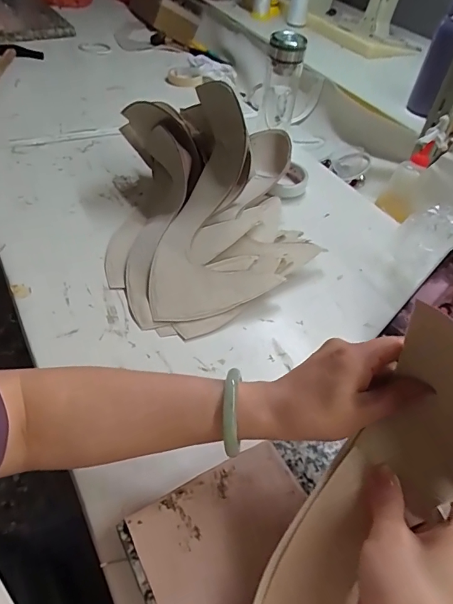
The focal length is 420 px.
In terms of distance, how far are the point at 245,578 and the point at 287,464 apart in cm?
10.0

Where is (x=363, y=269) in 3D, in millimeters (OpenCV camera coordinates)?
(211, -51, 642)

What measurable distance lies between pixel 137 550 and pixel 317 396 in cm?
18.9

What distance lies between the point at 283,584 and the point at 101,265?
436 millimetres

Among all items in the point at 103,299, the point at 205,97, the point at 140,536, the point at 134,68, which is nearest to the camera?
the point at 140,536

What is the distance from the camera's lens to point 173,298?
53.5cm

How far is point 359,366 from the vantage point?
301 mm

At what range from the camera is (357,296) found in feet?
1.975

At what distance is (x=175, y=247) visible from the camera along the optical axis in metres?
0.571

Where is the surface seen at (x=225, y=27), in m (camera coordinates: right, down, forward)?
(-0.003, -0.841, 1.283)

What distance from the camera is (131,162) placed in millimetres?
763

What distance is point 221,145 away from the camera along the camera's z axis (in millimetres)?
603

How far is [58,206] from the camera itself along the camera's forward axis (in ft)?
2.253

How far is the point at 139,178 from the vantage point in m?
0.735

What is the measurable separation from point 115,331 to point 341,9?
1.506 metres

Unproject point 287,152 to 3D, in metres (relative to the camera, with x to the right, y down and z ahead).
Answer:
(0.103, -0.253, 0.709)

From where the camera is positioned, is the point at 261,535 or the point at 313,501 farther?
the point at 261,535

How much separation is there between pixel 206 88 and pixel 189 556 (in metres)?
0.582

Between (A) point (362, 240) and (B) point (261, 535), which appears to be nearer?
(B) point (261, 535)

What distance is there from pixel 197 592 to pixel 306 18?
1.451m

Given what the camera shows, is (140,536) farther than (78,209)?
No

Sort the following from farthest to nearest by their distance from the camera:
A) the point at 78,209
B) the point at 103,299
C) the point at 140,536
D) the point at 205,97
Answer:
the point at 78,209, the point at 205,97, the point at 103,299, the point at 140,536

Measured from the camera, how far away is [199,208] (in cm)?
59.1
